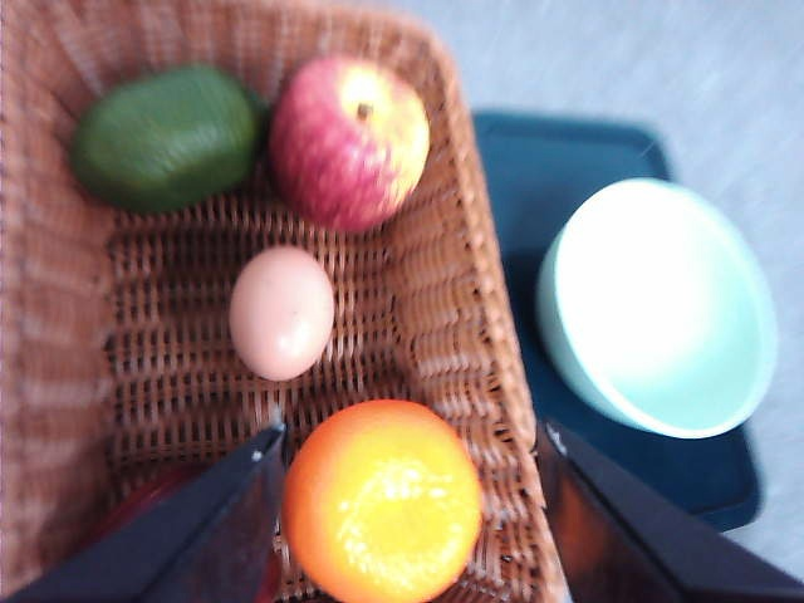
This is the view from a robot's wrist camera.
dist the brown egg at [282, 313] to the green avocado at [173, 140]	7.9cm.
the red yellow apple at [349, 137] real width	6.9cm.
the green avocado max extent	7.9cm.
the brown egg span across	4.3cm.
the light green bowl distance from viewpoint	35.8cm.
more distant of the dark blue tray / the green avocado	The dark blue tray.
